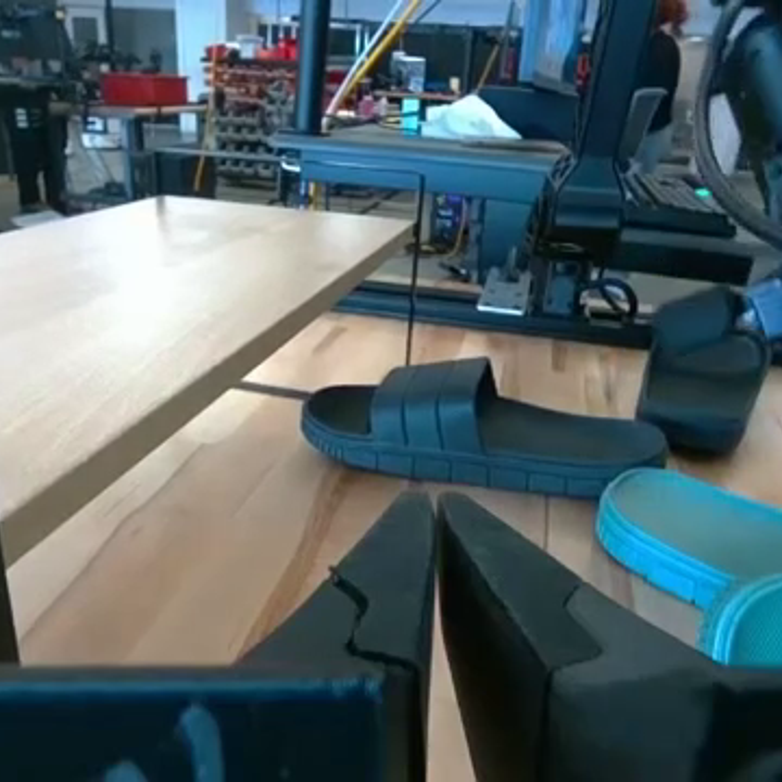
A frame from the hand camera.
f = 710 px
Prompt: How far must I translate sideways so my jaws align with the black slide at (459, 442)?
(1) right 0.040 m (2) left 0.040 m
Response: (1)

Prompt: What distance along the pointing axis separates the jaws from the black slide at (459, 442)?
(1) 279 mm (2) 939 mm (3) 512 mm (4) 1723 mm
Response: (1)

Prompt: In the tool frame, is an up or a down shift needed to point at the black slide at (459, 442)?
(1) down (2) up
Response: (1)

